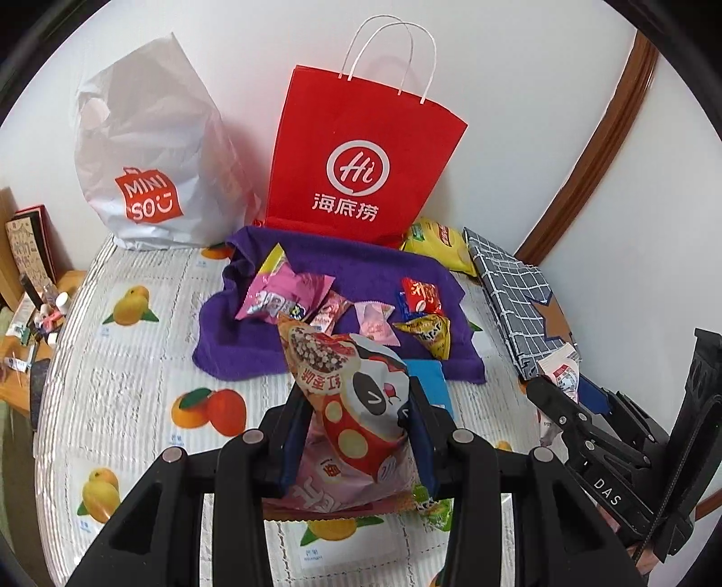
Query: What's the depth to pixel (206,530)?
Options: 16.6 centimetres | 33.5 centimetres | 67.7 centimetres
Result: 16.6 centimetres
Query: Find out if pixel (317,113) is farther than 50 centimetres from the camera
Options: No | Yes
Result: No
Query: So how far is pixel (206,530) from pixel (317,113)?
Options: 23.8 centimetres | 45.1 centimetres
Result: 45.1 centimetres
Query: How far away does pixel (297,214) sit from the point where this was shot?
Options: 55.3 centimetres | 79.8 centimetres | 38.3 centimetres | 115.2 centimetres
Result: 38.3 centimetres
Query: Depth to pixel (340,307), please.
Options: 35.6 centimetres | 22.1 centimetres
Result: 35.6 centimetres
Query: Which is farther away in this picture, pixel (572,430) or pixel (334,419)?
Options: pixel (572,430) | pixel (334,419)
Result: pixel (572,430)
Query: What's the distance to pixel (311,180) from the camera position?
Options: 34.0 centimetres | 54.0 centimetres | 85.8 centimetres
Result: 34.0 centimetres
